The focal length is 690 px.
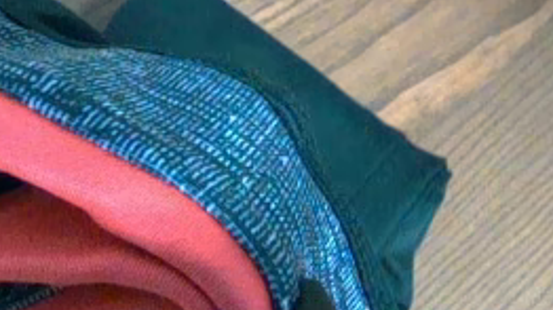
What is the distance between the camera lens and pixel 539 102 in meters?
0.327

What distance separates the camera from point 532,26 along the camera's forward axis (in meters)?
0.338

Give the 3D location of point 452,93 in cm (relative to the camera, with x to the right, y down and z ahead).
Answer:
(8.0, -2.9, 31.9)

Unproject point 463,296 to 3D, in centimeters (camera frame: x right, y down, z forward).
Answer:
(7.6, 5.7, 29.4)

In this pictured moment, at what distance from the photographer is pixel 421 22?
12.81 inches

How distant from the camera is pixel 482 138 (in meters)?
0.315

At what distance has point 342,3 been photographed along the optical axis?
12.57 inches

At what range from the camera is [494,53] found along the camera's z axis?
0.329m

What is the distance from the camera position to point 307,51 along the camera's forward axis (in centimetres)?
30.9

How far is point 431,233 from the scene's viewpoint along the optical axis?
0.980 feet

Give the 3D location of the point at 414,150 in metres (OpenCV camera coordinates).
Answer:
(0.055, -0.002, 0.283)

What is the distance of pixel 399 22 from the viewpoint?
0.323 meters
